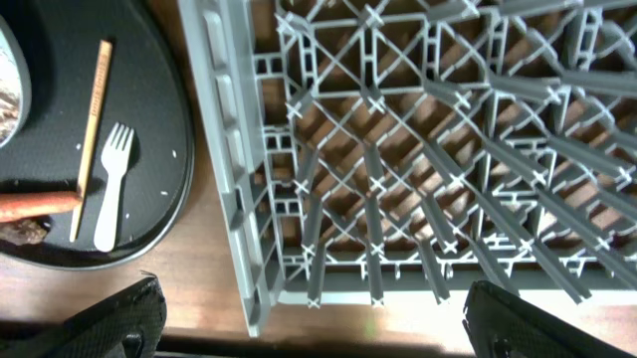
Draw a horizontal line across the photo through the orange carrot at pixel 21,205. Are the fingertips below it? yes
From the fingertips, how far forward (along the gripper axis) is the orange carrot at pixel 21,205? ~22.5 cm
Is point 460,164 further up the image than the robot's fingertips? yes
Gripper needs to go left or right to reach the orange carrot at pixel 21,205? left
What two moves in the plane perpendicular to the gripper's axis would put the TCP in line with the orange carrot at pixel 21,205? left by 31.7 cm and down by 9.7 cm
